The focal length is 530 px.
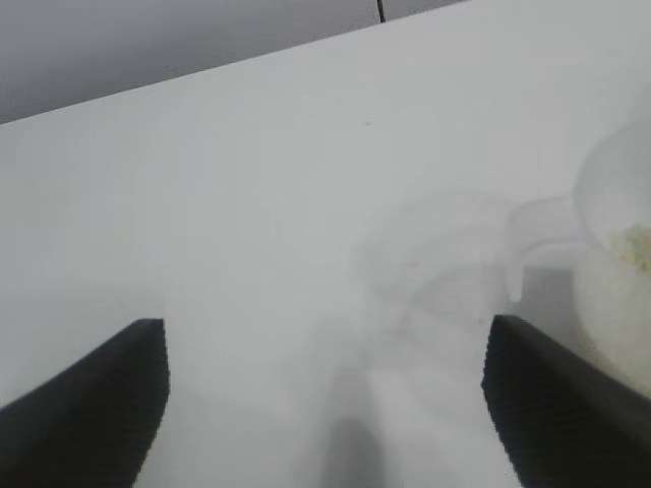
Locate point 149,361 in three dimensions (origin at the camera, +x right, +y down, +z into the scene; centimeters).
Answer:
(-3.8, 2.8, 11.1)

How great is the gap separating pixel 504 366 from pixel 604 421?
0.117ft

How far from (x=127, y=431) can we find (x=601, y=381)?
0.09 m

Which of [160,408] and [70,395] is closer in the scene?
[70,395]

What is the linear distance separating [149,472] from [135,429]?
16.3 centimetres

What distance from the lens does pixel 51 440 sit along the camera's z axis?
0.246 feet

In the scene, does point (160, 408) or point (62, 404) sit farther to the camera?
point (160, 408)

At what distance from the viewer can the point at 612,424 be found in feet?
0.25

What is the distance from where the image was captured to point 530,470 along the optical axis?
4.04 inches

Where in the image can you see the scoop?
(609, 275)

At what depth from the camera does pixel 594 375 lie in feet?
0.31

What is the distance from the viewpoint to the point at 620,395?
0.281 feet

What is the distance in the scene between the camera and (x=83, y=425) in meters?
0.09

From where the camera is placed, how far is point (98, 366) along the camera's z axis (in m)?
0.10

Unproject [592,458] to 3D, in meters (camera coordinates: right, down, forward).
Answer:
(0.039, 0.034, 0.080)

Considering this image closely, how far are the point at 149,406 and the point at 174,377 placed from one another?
6.57 inches

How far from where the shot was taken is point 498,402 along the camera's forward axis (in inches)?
4.57
